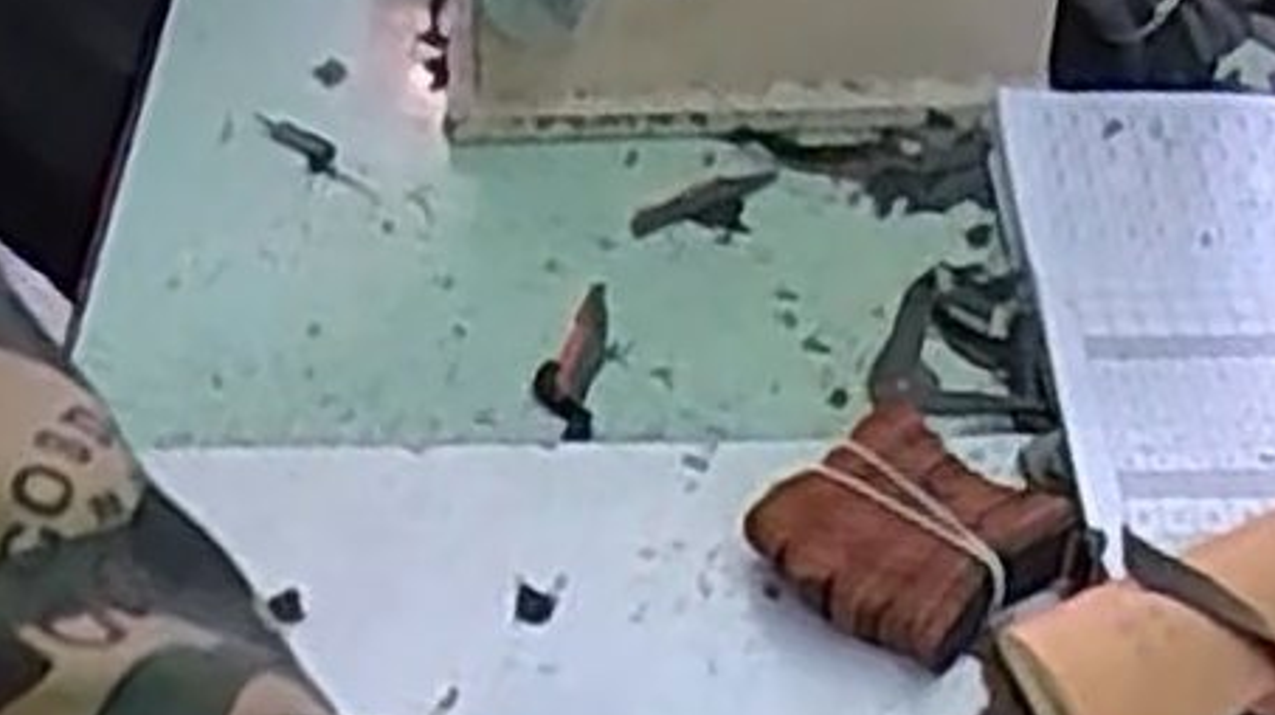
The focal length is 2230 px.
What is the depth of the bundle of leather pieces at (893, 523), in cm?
67.6
